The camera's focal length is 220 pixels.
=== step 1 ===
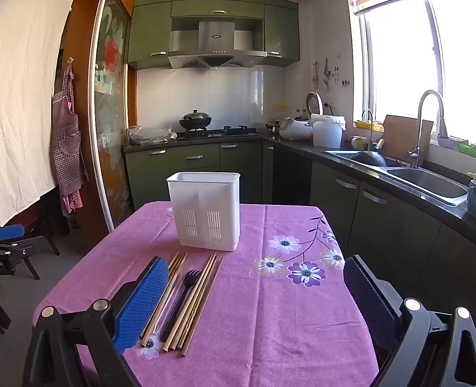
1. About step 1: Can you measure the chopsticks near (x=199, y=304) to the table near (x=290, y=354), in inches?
About 6.5 inches.
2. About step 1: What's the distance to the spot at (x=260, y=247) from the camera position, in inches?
Roughly 18.3 inches.
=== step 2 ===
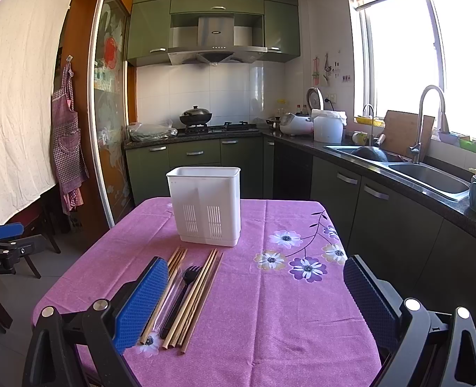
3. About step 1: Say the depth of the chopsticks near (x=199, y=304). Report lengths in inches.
About 12.4 inches from the camera.
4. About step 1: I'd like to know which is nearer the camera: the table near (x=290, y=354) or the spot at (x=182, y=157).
The closer one is the table near (x=290, y=354).
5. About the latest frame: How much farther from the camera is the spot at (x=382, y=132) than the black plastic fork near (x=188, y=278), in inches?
About 30.8 inches.
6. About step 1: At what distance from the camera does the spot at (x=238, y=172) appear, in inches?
Depth: 80.7 inches.
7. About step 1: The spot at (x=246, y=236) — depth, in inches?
I'd estimate 20.1 inches.
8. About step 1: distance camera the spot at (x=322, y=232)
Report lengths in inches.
Close to 20.1 inches.
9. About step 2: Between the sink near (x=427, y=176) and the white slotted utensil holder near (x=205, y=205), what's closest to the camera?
The white slotted utensil holder is in front.
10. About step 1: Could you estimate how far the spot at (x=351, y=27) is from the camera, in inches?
47.0 inches, roughly.
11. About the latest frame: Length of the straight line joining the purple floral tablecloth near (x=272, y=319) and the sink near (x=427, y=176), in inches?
Approximately 40.3 inches.
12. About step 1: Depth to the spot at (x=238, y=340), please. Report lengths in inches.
Maybe 9.8 inches.
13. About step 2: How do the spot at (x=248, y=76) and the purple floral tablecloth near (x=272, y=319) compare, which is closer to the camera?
I'd say the purple floral tablecloth near (x=272, y=319).
